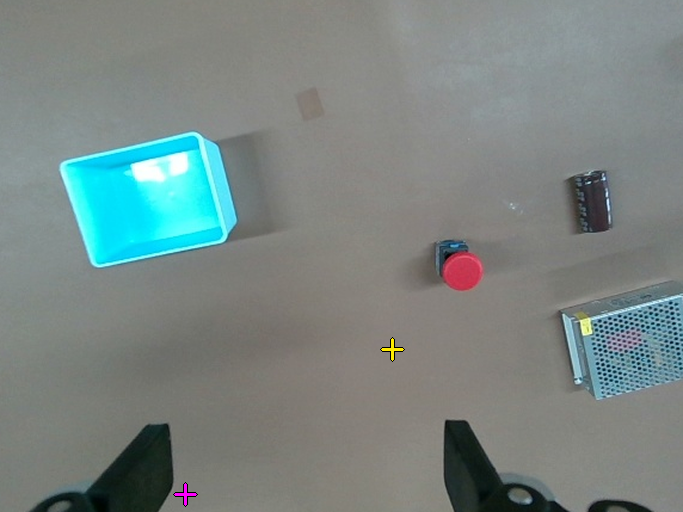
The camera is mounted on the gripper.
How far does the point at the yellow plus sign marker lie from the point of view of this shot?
approximately 54.5 cm

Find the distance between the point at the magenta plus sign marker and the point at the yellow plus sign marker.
approximately 33.7 cm

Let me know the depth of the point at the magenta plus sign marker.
approximately 59.9 cm

